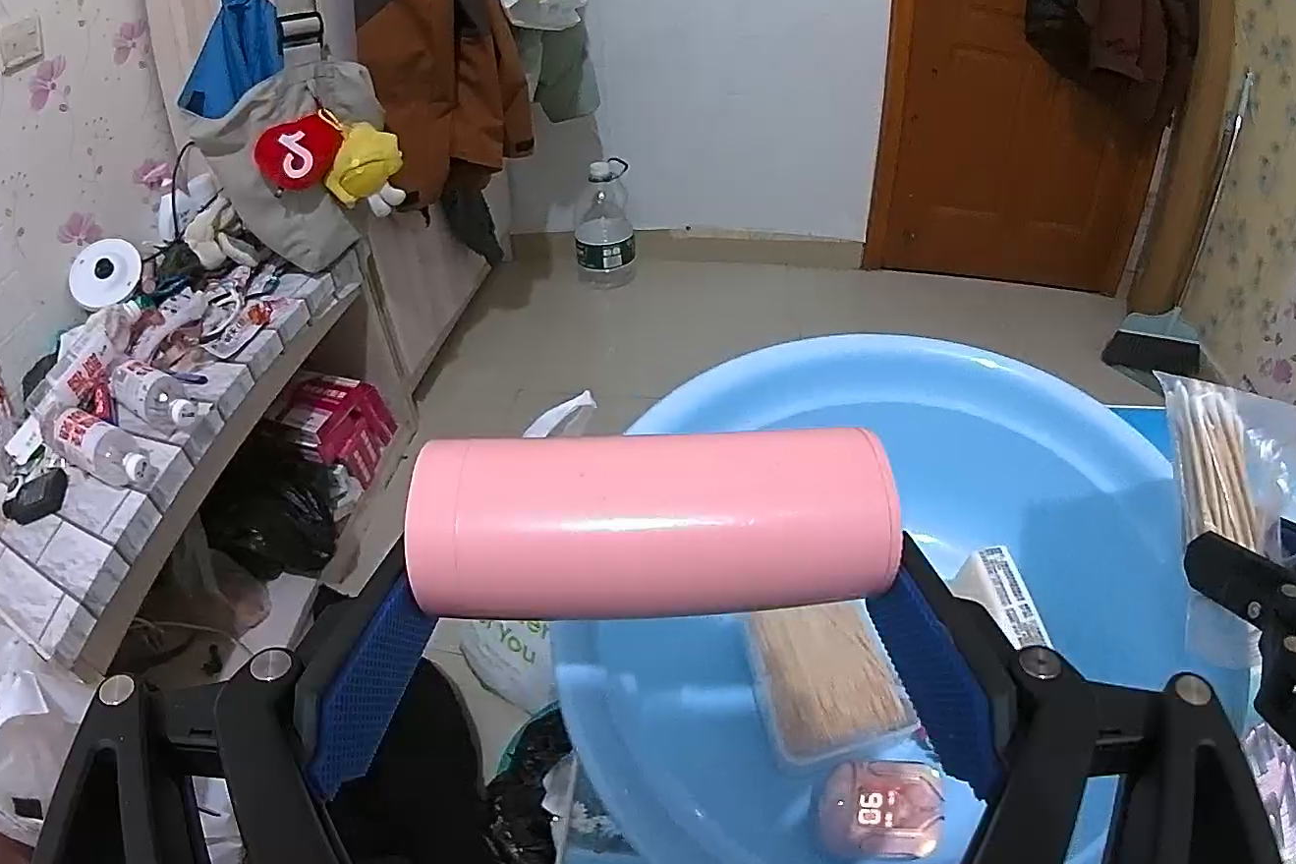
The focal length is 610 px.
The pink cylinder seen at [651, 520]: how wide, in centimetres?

3.1 cm

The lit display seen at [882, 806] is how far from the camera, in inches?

6.4 in

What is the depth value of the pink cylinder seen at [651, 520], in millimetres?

94 mm

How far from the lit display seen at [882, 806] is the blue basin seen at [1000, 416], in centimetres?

18.0 cm

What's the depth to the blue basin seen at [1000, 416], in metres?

0.252 m

